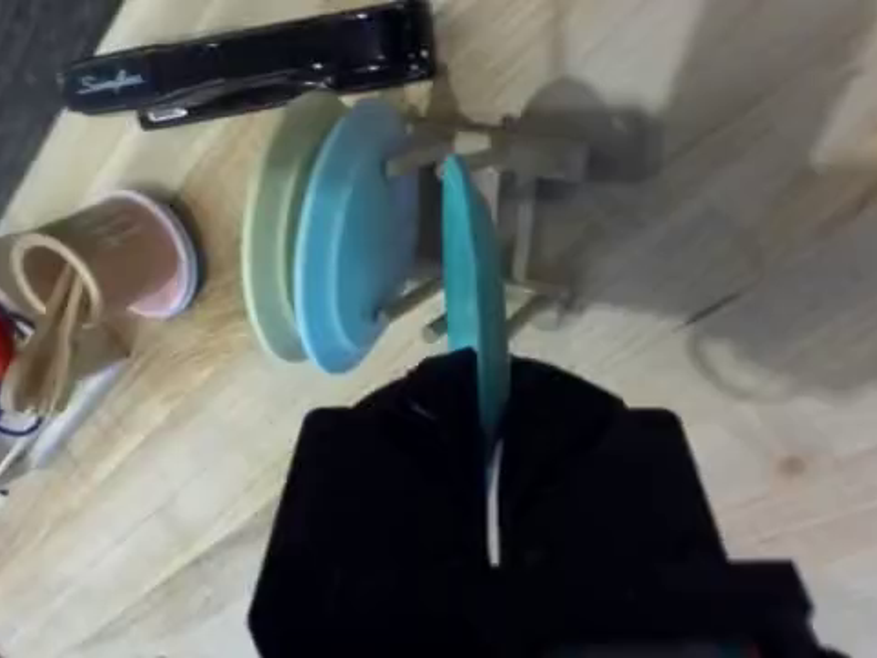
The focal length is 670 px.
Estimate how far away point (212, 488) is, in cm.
47.5
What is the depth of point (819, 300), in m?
0.284
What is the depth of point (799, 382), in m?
0.298
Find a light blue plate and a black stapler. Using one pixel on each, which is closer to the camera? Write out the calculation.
Light blue plate: at (357, 222), depth ≈ 24.3 cm
Black stapler: at (227, 74), depth ≈ 30.2 cm
Depths: 24.3 < 30.2
Closer: light blue plate
